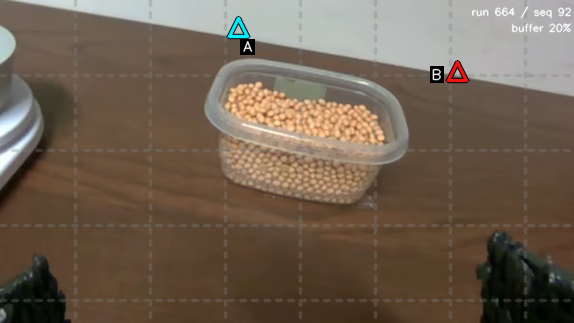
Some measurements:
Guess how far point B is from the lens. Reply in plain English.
Looks like 0.625 m.
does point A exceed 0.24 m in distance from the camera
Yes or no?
Yes.
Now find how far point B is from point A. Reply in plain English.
Roughly 0.320 m in a straight line.
